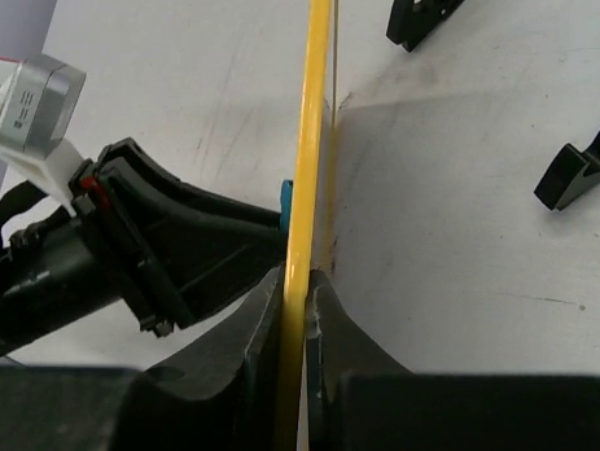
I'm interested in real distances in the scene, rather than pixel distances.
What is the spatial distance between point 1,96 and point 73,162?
50 mm

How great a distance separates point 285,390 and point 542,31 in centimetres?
25.8

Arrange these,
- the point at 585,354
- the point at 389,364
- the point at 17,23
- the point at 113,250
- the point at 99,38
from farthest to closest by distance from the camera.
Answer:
the point at 17,23 > the point at 99,38 > the point at 113,250 > the point at 585,354 > the point at 389,364

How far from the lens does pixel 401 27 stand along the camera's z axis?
306 millimetres

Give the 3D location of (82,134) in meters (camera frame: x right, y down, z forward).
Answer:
(-0.260, -0.109, 0.614)

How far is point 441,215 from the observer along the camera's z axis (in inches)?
11.33

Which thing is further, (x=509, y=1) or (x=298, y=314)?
(x=509, y=1)

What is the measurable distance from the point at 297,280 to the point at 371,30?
0.285 metres

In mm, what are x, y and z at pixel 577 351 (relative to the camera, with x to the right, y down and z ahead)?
(127, 58, 227)

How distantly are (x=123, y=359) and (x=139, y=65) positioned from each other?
31.6 centimetres

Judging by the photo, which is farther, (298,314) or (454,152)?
(454,152)

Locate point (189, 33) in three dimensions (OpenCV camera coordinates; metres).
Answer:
(-0.110, -0.193, 0.511)

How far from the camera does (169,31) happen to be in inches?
21.21

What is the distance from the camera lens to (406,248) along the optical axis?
0.298m

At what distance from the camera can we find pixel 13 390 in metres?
0.035

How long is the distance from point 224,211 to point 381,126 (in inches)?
4.55

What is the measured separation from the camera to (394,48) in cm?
34.0

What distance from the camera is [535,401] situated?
0.110ft

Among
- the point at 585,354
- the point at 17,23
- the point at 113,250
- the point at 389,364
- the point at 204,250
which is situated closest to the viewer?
the point at 389,364

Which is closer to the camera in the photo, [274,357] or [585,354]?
[274,357]

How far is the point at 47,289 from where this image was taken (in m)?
0.275

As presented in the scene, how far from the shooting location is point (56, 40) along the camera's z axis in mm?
746

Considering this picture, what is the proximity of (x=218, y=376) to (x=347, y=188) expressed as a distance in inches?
10.61
